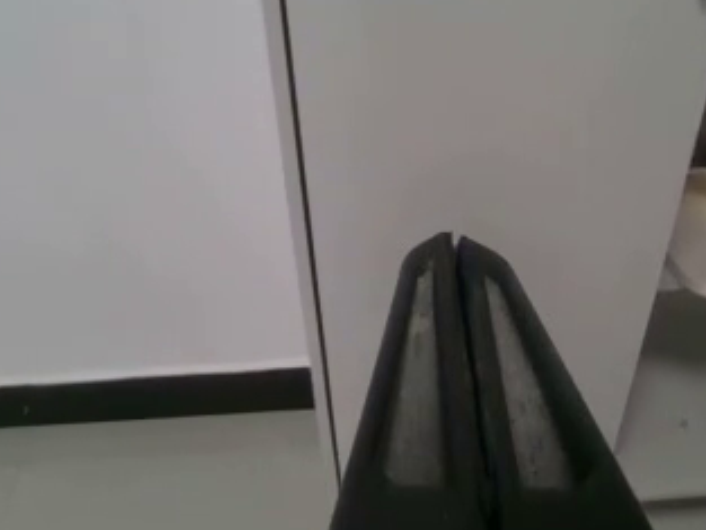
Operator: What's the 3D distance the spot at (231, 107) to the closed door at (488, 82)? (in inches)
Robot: It's about 14.0 in.
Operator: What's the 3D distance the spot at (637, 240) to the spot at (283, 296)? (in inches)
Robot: It's about 17.5 in.
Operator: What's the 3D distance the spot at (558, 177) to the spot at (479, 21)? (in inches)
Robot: It's about 4.3 in.
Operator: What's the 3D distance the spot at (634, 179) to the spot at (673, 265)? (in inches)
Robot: It's about 7.0 in.
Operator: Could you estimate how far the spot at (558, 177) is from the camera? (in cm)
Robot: Estimated at 43.8 cm.
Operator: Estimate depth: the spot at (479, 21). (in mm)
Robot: That's 378 mm.
